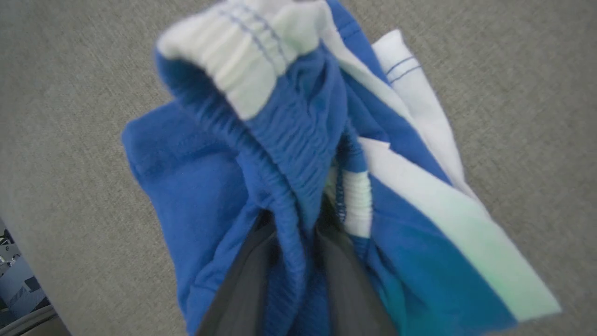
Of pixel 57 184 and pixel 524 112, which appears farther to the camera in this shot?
pixel 57 184

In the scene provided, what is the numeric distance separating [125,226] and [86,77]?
8.8 cm

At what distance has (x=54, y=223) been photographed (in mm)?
136

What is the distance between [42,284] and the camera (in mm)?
144

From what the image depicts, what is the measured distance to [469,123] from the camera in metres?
0.110

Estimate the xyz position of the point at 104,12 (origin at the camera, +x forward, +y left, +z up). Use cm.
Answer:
(12.6, 11.0, 8.9)

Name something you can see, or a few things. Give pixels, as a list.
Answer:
- gathered blue waistband (298, 154)

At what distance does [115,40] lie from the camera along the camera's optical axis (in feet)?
0.407

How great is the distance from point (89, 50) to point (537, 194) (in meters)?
0.248

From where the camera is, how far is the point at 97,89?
4.92 inches

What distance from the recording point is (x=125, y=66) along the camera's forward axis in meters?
0.123

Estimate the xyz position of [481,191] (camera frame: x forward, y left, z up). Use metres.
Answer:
(0.107, -0.087, -0.012)

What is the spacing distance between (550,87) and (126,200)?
0.754ft

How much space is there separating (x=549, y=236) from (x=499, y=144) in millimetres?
49

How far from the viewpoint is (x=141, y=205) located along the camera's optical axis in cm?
12.1

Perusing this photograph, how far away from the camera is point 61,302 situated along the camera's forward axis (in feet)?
0.463
